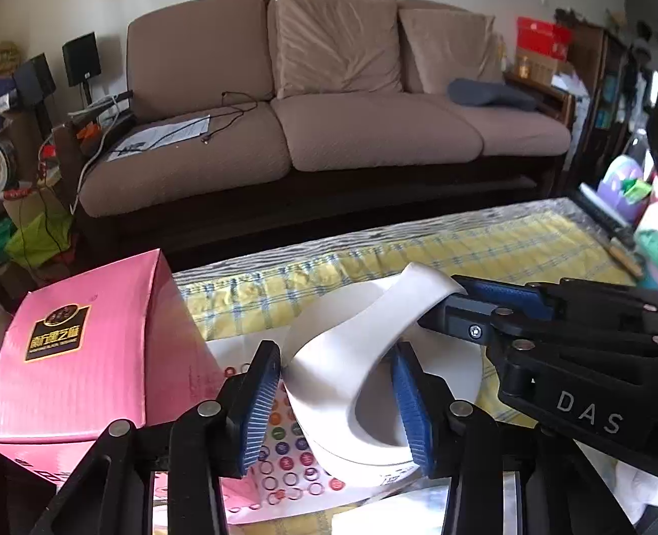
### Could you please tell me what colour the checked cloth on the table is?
Mostly yellow, with bluish-grey lines

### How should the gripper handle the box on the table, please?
Grip it gently by its sides so the cardboard isn't crushed.

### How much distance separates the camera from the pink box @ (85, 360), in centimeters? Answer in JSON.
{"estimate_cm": 8.4}

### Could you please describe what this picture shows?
A black two-fingered gripper is held near a curved white object on a cloth-covered table, with a box beside it and a sofa in the background.

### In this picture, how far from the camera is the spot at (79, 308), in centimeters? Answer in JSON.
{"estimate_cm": 10.3}

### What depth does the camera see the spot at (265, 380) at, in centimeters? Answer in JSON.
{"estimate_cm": 9.4}

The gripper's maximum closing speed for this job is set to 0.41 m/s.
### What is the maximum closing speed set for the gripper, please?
0.41 m/s

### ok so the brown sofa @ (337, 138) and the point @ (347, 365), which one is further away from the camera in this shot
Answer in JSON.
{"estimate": "brown sofa"}

